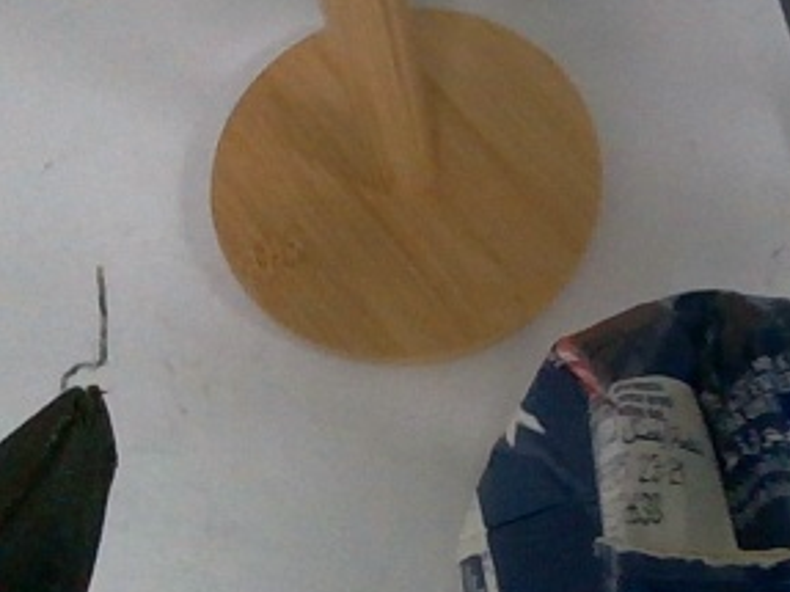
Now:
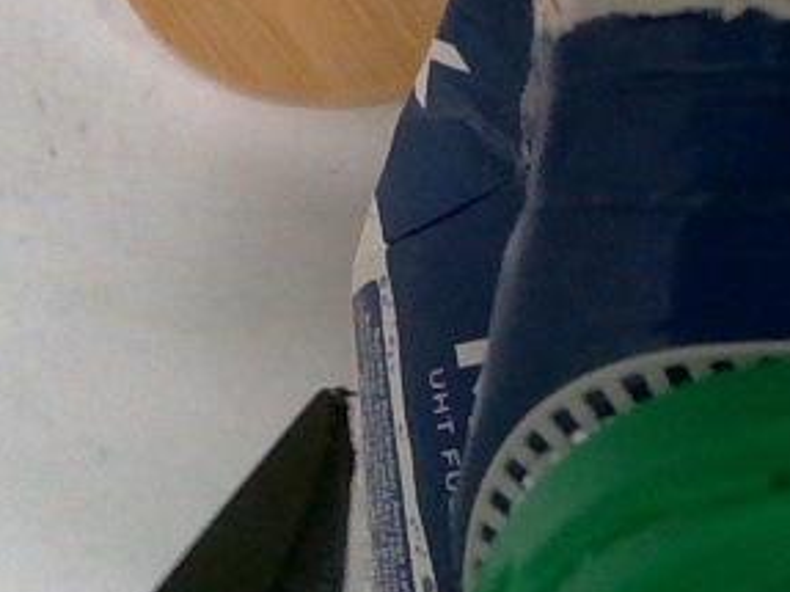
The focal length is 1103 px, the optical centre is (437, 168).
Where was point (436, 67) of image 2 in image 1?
[521, 427]
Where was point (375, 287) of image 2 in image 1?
[479, 559]
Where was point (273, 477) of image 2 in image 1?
on the gripper
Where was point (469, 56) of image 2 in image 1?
[544, 423]
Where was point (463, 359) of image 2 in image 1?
out of view
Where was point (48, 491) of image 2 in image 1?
out of view
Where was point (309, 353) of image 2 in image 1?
[401, 571]
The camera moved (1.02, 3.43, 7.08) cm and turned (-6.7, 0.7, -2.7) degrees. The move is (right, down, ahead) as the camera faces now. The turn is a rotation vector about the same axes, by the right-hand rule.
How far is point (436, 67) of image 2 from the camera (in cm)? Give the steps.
Same point in image 1: (521, 427)
Lens distortion: small
Corrected for the turn = (521, 427) rotated by (6.7, -0.7, 2.7) degrees = (497, 297)
Shift in y = 297 - 67 = 230 px
Pixels from centre = 297 - 168 = 129 px
Depth = (focal length * move down - pixels from centre * move ahead) / shift = (1103 * 3.43 - 129 * 7.08) / 230 = (3783.29 - 913.32) / 230 = 2869.97 / 230 = 12.5 cm
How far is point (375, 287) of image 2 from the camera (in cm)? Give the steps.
Same point in image 1: (479, 559)
Lens distortion: small
Corrected for the turn = (479, 559) rotated by (6.7, -0.7, 2.7) degrees = (449, 420)
Shift in y = 420 - 287 = 133 px
Pixels from centre = 420 - 168 = 252 px
Depth = (focal length * move down - pixels from centre * move ahead) / shift = (1103 * 3.43 - 252 * 7.08) / 133 = (3783.29 - 1784.16) / 133 = 1999.13 / 133 = 15.0 cm
